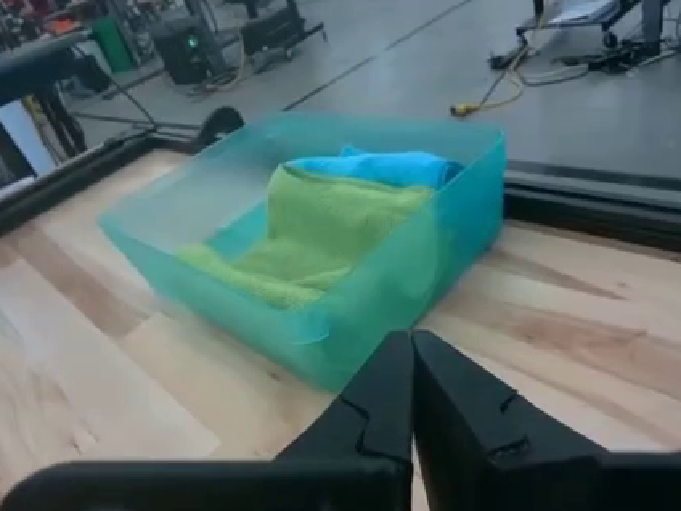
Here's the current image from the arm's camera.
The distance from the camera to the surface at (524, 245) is 0.316 meters.
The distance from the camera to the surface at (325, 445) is 0.060 meters.
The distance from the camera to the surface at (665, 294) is 0.251 meters.
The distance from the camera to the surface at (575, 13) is 2.923 meters.
